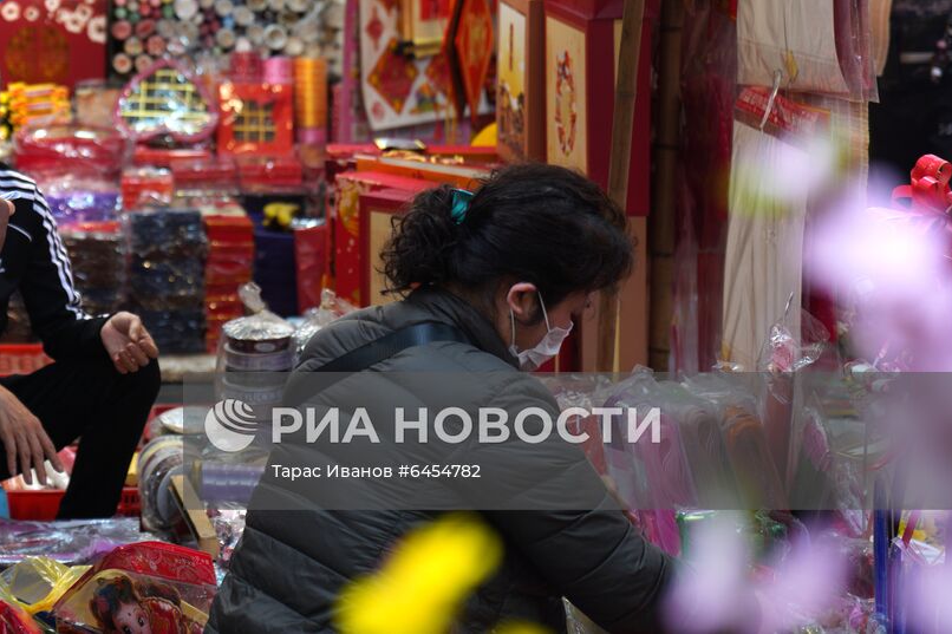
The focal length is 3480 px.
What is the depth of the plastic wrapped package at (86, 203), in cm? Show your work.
Endpoints: (42, 193), (121, 193)
Actual span: about 27.5 cm
Span in the image = 121 - 42 = 79 px
Depth = focal length * actual span / span in the image = 3480 * 27.5 / 79 = 1211.4 cm
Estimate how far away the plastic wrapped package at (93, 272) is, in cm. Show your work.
Endpoints: (91, 222), (100, 315)
Actual span: about 31.7 cm
Span in the image = sqrt((100 - 91)^2 + (315 - 222)^2) = 93 px
Depth = focal length * actual span / span in the image = 3480 * 31.7 / 93 = 1186.2 cm
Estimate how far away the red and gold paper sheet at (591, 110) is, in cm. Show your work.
Endpoints: (644, 27), (644, 217)
Actual span: about 32.6 cm
Span in the image = 217 - 27 = 190 px
Depth = focal length * actual span / span in the image = 3480 * 32.6 / 190 = 597.1 cm
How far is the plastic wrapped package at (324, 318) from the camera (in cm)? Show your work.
Endpoints: (293, 362), (356, 306)
Actual span: about 18.0 cm
Span in the image = sqrt((356 - 293)^2 + (362 - 306)^2) = 84 px
Depth = focal length * actual span / span in the image = 3480 * 18.0 / 84 = 745.7 cm
